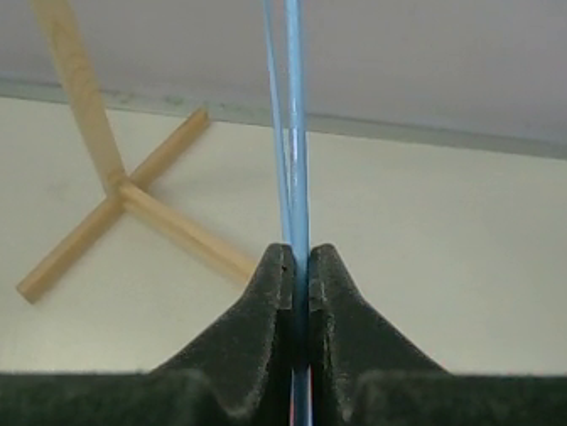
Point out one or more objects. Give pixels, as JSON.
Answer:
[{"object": "blue hanger", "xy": [296, 27]}]

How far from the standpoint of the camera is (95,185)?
2.387ft

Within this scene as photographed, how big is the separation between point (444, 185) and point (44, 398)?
71.9 cm

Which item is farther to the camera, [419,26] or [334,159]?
[334,159]

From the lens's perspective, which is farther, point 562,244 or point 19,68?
point 19,68

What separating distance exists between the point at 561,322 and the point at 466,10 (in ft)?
1.041

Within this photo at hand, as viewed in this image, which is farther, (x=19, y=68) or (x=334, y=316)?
(x=19, y=68)

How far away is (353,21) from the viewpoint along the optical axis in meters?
0.662

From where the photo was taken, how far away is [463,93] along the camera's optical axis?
2.378 feet

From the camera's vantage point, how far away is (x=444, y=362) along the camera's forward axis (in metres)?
0.622

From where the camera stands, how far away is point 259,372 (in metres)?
0.080

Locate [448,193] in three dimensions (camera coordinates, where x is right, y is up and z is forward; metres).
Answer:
(0.181, 0.022, 0.721)

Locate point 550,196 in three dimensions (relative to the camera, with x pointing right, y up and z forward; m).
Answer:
(0.295, 0.018, 0.718)

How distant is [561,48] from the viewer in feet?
2.136

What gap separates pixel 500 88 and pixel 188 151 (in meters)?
0.353

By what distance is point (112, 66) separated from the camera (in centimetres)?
77.3

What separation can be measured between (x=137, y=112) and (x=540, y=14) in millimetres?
457

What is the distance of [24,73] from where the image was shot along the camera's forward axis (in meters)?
0.804
